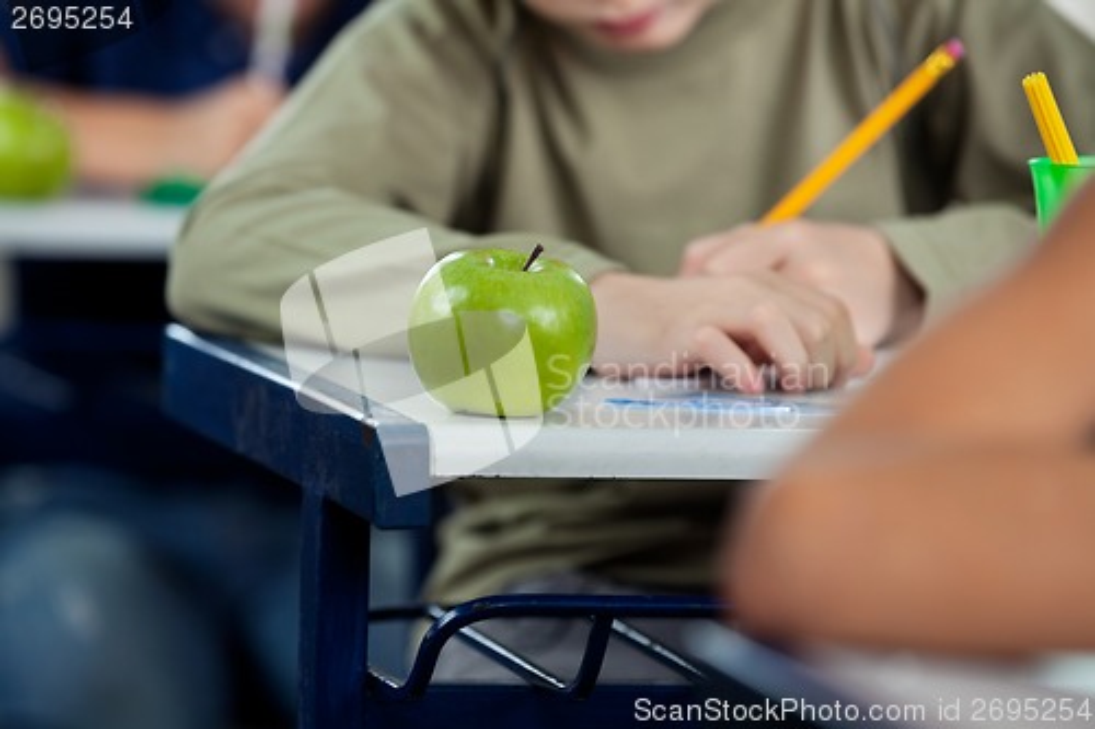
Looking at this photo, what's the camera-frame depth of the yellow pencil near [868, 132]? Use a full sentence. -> Measured from the camera, the yellow pencil near [868, 132] is 1.50 m away.
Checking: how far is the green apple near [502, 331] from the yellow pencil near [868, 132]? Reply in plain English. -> Straight-line distance, the green apple near [502, 331] to the yellow pencil near [868, 132]: 0.34 m.
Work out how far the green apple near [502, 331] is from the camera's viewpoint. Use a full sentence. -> Measured from the camera, the green apple near [502, 331] is 1.22 m away.
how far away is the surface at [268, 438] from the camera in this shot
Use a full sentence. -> Judging by eye, the surface at [268, 438] is 1.30 m from the camera.
